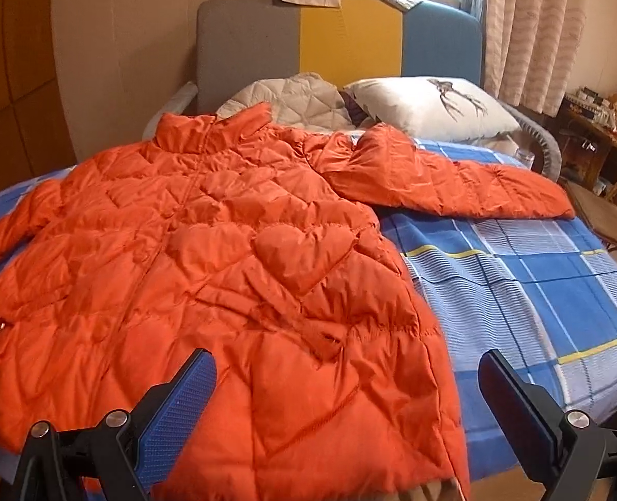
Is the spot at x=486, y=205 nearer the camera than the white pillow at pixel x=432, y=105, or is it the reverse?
The spot at x=486, y=205 is the nearer one.

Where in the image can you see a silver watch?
I can't find the silver watch in this picture.

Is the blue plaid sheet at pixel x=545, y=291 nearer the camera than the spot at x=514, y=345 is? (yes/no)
no

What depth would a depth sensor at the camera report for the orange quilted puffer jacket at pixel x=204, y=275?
The depth is 0.269 m.

